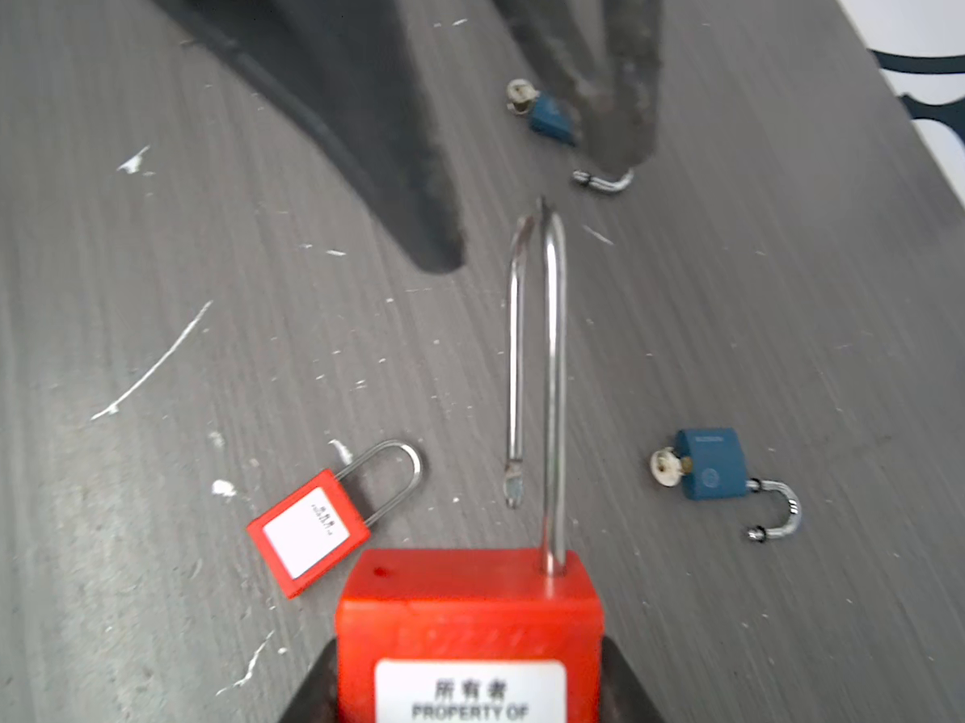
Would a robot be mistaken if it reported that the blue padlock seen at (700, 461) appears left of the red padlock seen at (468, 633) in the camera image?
yes
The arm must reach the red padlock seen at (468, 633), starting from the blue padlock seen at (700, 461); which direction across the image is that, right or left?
left
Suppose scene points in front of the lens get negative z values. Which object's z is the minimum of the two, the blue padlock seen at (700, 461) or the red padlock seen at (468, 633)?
the blue padlock
